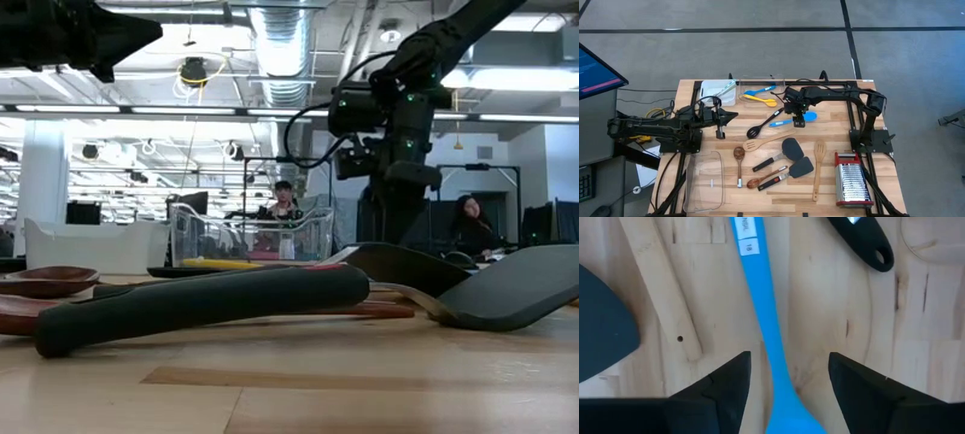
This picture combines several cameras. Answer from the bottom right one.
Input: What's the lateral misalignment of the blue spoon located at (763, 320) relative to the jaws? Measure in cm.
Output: left by 1.7 centimeters
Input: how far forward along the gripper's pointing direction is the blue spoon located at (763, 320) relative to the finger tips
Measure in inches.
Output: 1.2 inches
